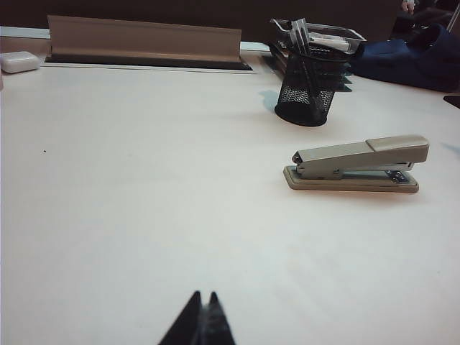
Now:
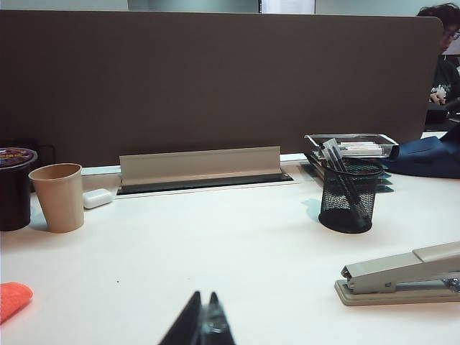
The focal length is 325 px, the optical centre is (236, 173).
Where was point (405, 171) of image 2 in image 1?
[366, 73]
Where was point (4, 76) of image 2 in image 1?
out of view
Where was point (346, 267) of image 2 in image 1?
[297, 153]
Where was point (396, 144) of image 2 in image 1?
[364, 39]
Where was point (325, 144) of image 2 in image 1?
[293, 23]
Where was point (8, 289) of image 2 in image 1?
out of view
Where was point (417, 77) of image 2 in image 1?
out of view
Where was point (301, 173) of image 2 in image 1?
[261, 64]
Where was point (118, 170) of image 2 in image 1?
[48, 36]
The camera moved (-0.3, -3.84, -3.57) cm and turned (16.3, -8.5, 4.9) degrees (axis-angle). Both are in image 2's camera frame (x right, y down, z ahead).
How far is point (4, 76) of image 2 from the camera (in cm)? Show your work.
Match in image 1: out of view, so can't triangulate
Depth by eye ≈ 64.9 cm
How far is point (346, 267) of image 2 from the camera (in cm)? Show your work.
Match in image 1: (297, 153)
Lens distortion: small
Without the rotation = (297, 153) rotated by (-16.3, 8.5, -4.9) degrees = (353, 240)
Shift in y = 240 − 267 = -27 px
Pixels from centre = 240 − 173 = 67 px
Depth = (focal length × move down − pixels from centre × move ahead) / shift = (325 × (-3.84) − 67 × (-3.57)) / (-27) = (-1248 − (-239.19)) / (-27) = -1008.81 / (-27) = 37.4 cm
